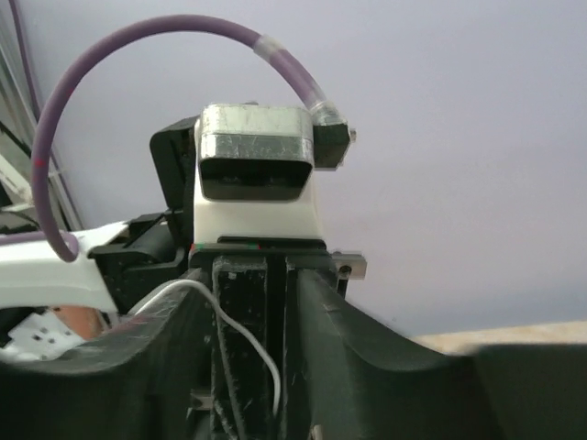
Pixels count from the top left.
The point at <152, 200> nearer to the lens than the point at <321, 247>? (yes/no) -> no
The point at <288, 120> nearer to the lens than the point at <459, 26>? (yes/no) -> yes
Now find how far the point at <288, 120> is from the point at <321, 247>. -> The Euclidean distance from the point at <321, 247> to the point at <288, 120> measures 6.1 cm.
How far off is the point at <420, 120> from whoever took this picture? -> From where the picture was taken, the point at <420, 120> is about 56.8 cm away.
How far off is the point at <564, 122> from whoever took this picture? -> The z-distance from the camera to the point at <564, 122> is 56.3 cm.
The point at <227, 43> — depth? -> The point at <227, 43> is at a depth of 52.5 cm.
